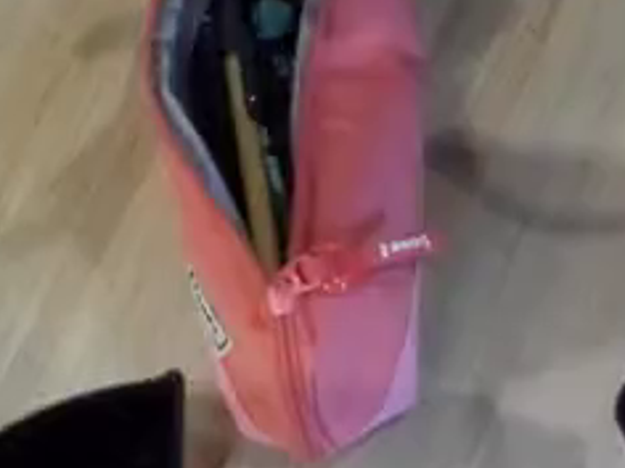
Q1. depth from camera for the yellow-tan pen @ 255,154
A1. Maybe 15.8 inches.

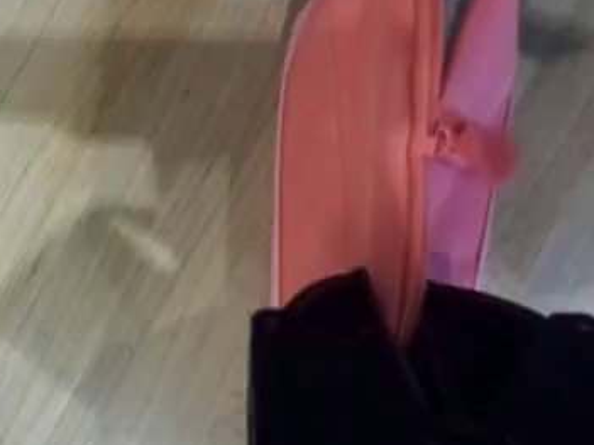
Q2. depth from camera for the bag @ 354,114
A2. Maybe 7.3 inches.

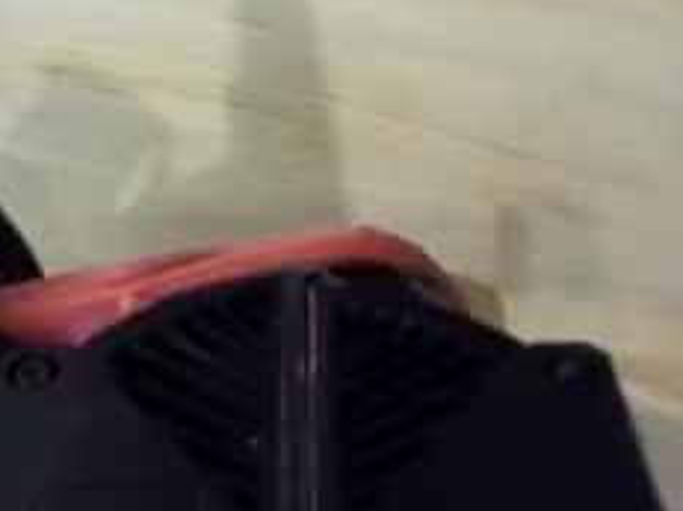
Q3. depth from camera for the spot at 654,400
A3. Maybe 13.2 inches.

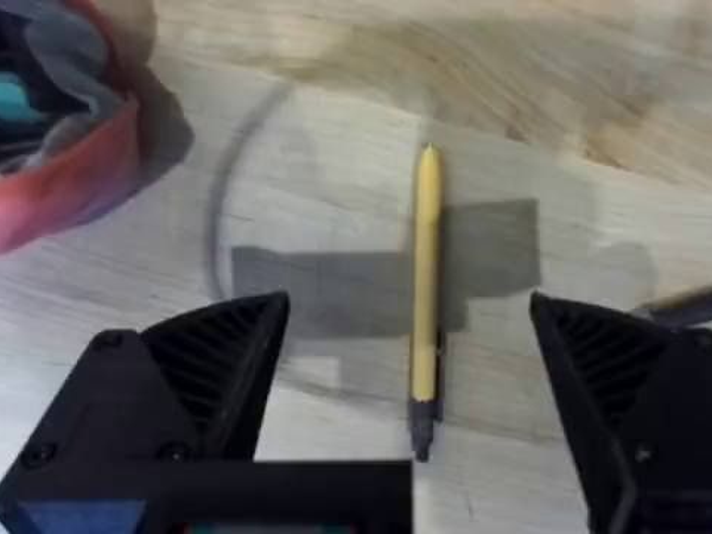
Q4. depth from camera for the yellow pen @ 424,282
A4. Maybe 9.2 inches.

